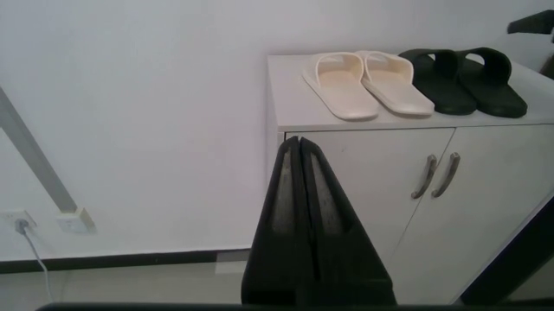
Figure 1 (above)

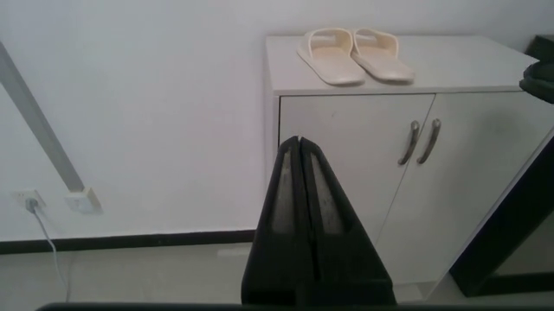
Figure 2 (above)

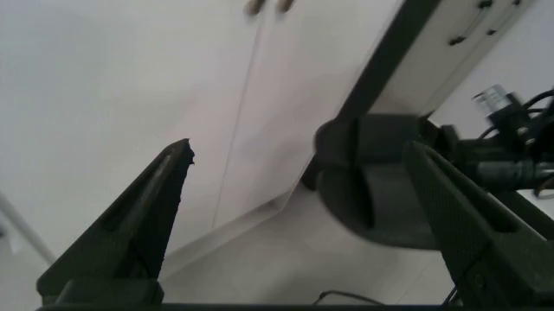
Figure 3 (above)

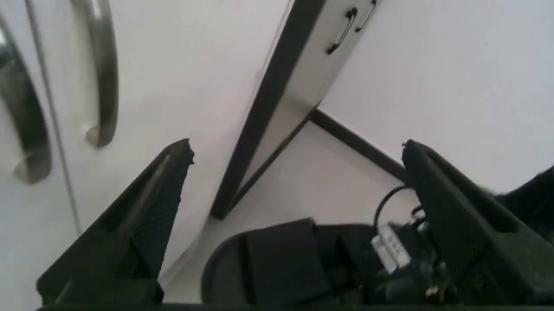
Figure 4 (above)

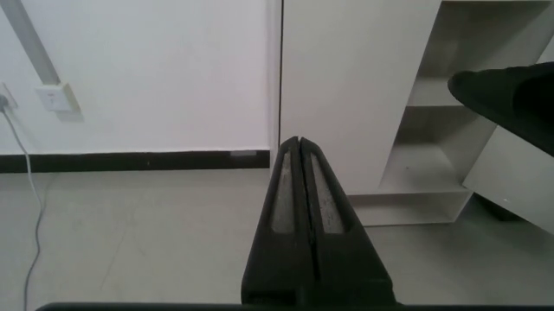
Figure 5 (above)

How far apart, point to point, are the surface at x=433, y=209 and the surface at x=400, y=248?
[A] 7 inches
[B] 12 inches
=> [A] 7 inches
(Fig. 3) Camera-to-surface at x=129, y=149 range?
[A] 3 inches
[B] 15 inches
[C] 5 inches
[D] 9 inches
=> [D] 9 inches
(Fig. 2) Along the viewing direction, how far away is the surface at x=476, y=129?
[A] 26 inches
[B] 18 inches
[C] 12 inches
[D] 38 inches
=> [B] 18 inches
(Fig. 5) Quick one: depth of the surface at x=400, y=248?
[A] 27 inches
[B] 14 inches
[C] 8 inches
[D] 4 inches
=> [A] 27 inches
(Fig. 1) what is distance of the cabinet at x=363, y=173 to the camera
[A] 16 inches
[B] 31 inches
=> [A] 16 inches
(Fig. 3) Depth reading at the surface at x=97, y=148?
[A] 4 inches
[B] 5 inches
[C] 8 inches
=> [C] 8 inches
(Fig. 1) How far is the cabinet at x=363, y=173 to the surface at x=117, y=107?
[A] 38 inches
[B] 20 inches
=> [B] 20 inches
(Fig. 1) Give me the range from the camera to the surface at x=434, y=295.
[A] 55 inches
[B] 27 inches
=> [B] 27 inches
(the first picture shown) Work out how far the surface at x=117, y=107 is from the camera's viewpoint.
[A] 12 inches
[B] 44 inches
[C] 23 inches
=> [C] 23 inches
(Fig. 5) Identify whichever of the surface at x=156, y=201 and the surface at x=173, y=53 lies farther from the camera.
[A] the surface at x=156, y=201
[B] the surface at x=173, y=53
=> [A] the surface at x=156, y=201
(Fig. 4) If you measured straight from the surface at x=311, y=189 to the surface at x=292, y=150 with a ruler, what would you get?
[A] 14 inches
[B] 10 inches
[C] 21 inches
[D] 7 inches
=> [D] 7 inches
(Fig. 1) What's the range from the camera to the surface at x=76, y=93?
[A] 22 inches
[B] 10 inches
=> [A] 22 inches
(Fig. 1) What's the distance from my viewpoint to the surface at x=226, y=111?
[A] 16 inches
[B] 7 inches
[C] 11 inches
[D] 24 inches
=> [D] 24 inches
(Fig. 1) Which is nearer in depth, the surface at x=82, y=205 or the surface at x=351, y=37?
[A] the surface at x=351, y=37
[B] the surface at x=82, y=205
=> [A] the surface at x=351, y=37
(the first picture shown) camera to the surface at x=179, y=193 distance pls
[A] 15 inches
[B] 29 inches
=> [B] 29 inches
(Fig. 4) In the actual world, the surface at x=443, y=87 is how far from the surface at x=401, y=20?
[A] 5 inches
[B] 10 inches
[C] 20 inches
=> [B] 10 inches
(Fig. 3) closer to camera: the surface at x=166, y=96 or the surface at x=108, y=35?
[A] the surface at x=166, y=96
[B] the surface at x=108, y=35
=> [B] the surface at x=108, y=35
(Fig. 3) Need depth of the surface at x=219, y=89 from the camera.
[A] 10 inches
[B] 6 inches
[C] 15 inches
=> [A] 10 inches
